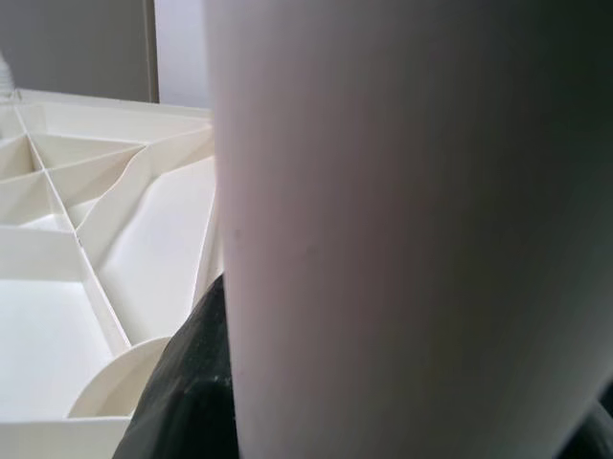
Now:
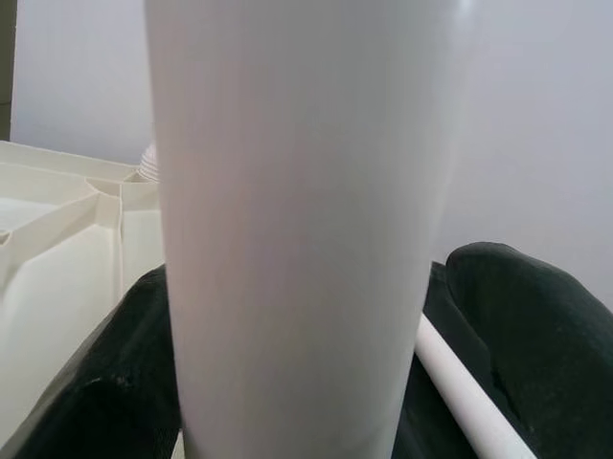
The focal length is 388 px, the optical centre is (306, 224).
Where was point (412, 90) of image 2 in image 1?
out of view
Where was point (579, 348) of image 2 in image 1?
out of view
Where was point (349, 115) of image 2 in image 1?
out of view
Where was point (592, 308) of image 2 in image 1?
out of view
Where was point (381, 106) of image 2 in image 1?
out of view
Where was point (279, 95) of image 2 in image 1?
out of view
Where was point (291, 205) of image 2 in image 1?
out of view
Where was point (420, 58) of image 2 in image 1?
out of view
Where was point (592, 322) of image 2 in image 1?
out of view
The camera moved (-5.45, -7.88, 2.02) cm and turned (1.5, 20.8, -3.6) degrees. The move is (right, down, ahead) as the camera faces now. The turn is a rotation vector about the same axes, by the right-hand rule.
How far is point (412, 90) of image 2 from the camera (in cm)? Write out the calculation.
Same point in image 1: out of view, so can't triangulate
Depth by eye ≈ 4.7 cm
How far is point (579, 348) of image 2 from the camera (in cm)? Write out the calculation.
Same point in image 1: out of view, so can't triangulate
Depth by eye ≈ 6.2 cm
